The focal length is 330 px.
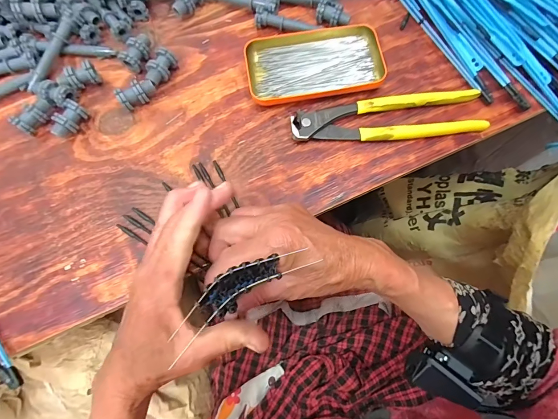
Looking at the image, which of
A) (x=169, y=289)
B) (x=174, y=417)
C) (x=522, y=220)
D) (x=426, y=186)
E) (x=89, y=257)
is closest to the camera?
(x=169, y=289)

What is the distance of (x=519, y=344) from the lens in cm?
27.0

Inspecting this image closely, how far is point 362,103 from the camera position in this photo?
337mm

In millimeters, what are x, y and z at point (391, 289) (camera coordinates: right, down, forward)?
(95, 68, 273)

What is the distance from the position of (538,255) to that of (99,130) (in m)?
0.525

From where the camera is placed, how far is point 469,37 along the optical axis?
1.165 ft

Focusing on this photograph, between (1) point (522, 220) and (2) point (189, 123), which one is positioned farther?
(1) point (522, 220)

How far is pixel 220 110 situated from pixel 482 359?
13.64 inches

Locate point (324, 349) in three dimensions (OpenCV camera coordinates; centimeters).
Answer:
(6.7, 20.2, 47.3)

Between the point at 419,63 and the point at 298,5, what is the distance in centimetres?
15.7

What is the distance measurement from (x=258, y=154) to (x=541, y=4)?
33.3cm

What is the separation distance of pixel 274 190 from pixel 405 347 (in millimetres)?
298

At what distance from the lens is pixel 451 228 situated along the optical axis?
0.599 meters

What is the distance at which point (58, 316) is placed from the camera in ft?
1.026

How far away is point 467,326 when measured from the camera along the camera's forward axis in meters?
0.278

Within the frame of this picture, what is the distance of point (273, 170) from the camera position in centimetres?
33.7

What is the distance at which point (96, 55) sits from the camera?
38.3 cm

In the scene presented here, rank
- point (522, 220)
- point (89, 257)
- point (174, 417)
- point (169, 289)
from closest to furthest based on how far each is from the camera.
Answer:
point (169, 289) → point (89, 257) → point (522, 220) → point (174, 417)

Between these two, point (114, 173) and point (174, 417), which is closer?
point (114, 173)

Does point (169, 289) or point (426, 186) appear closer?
point (169, 289)

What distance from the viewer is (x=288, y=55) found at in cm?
37.0

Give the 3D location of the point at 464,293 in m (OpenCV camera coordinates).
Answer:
(0.166, 0.075, 0.286)

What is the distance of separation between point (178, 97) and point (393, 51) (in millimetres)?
246
